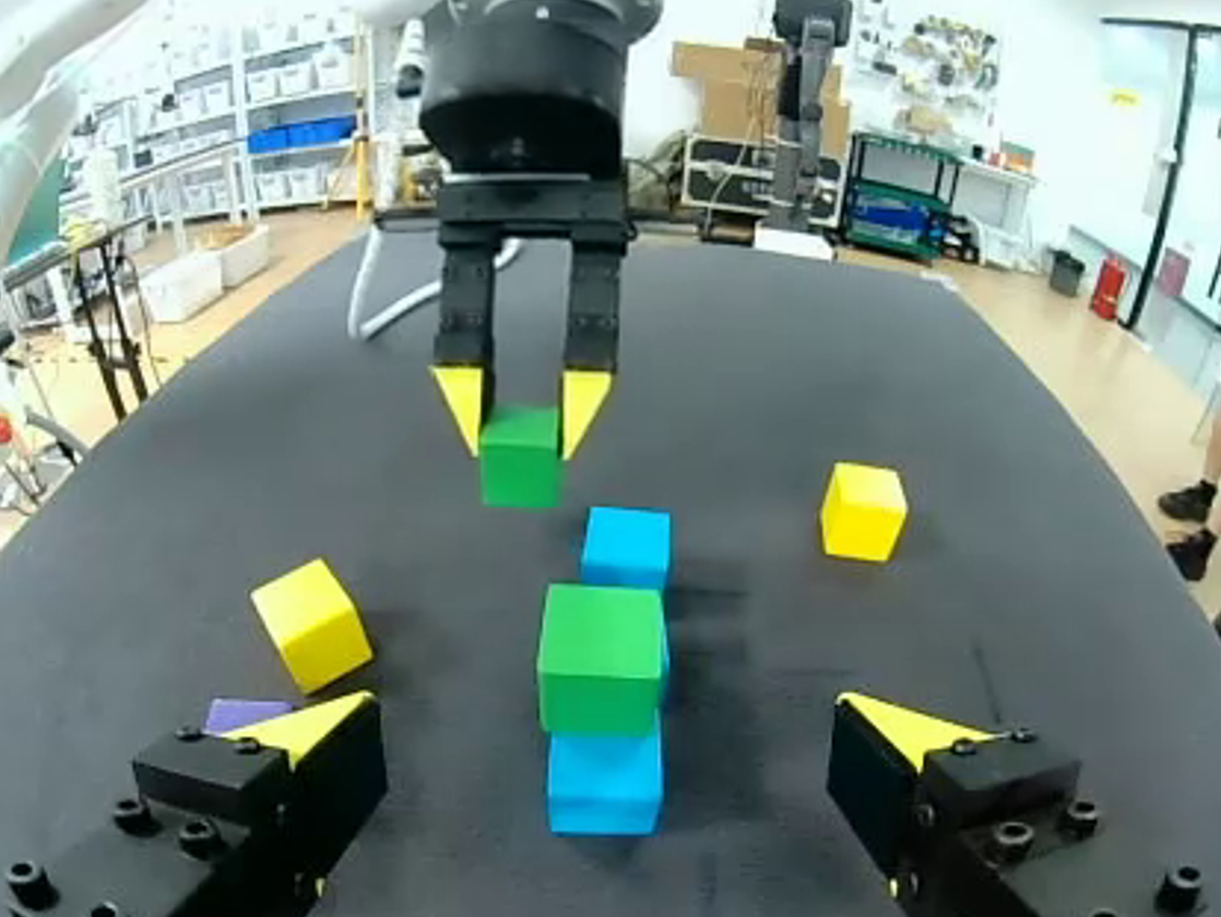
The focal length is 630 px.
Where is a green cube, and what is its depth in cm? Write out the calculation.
Pixel: (600, 638)
Endpoints: (538, 660), (662, 660)
Size in pixels = 662 − 538 = 124 px
Real size ≈ 3.0 cm
Depth = focal length × real size / size in pixels = 630 × 3.0 / 124 = 15.2 cm
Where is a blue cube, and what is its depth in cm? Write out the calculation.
Pixel: (626, 544)
Endpoints: (586, 544), (671, 552)
Size in pixels = √((671 − 586)² + (552 − 544)²) = 85 px
Real size ≈ 3.0 cm
Depth = focal length × real size / size in pixels = 630 × 3.0 / 85 = 22.2 cm
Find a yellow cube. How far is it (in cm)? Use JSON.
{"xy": [305, 608], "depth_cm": 18.5}
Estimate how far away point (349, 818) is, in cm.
8.3
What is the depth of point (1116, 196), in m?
3.16
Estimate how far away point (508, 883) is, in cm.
14.8
